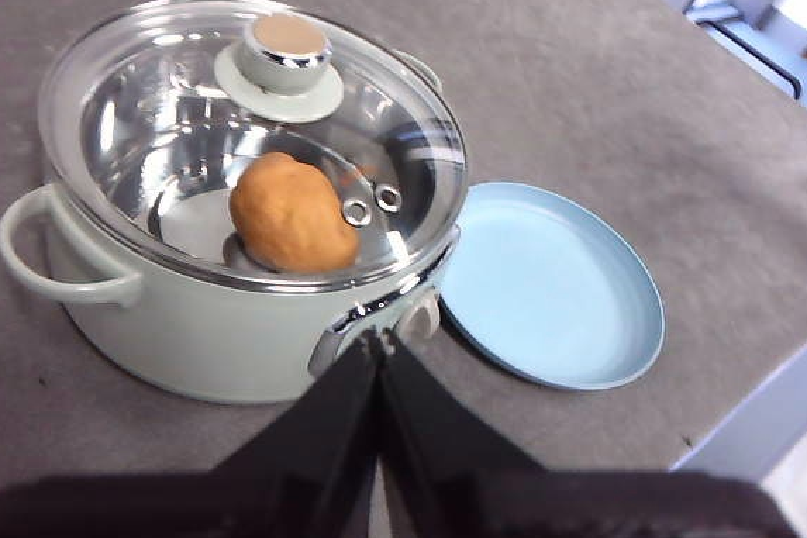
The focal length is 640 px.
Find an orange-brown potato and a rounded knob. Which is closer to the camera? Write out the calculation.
Orange-brown potato: at (292, 227), depth ≈ 38.0 cm
Rounded knob: at (283, 57), depth ≈ 32.2 cm
Depths: 32.2 < 38.0
Closer: rounded knob
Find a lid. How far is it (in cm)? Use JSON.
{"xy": [179, 89], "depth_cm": 43.0}
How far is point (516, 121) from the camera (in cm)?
68.2
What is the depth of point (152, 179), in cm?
43.2
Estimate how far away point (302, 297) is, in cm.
30.4
